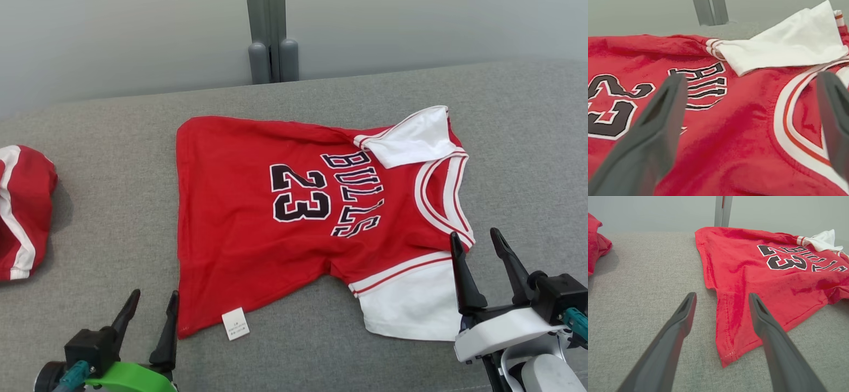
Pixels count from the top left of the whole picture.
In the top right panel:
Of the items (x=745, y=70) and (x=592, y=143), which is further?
(x=745, y=70)

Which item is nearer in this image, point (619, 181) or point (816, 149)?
point (619, 181)

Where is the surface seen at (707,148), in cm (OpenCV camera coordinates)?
(-0.7, 3.5, 23.6)

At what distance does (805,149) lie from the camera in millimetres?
219

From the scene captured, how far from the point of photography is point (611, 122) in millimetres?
285

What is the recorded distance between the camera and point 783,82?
0.962ft

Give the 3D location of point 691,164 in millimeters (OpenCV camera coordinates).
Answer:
(-18, 44, 229)

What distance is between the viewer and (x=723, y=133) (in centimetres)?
24.6

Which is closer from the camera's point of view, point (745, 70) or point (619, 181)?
point (619, 181)

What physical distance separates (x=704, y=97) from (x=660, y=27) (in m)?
0.547

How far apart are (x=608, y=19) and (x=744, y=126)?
0.677m

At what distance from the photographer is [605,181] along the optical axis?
7.3 cm

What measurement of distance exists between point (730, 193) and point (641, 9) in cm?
66.4

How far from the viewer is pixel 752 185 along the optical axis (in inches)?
8.48

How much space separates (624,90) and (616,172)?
264mm

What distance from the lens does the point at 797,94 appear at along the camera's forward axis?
281mm

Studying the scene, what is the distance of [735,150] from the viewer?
24.5 centimetres
